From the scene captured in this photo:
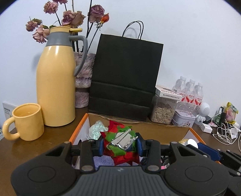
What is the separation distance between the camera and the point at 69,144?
0.091m

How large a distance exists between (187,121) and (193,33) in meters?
0.472

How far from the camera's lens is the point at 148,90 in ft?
1.394

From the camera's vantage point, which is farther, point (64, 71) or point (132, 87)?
point (132, 87)

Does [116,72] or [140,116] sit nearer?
[116,72]

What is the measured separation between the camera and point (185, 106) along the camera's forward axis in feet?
1.669

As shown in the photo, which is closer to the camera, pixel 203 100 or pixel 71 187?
pixel 71 187

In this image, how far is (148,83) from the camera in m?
0.415

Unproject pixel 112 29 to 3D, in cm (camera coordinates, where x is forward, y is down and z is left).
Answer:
(43.4, -37.9, 3.7)

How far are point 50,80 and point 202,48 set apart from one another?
722 mm

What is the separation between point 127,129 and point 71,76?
257 mm

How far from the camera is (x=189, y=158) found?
2.47 inches

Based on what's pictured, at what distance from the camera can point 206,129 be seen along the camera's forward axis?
444mm

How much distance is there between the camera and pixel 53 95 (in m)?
0.280

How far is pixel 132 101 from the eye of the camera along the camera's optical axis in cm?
44.7

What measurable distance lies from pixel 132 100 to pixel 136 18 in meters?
0.407

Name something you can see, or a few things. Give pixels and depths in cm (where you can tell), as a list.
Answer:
- tin [184, 118]: 44.1 cm
- yellow thermos [56, 81]: 27.1 cm
- iridescent wrapper [97, 129]
- orange-edged cardboard box [152, 129]: 31.2 cm
- yellow mug [26, 122]: 20.6 cm
- black paper bag [124, 78]: 42.0 cm

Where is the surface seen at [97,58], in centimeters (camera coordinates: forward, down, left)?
(39.7, -19.3, 9.1)
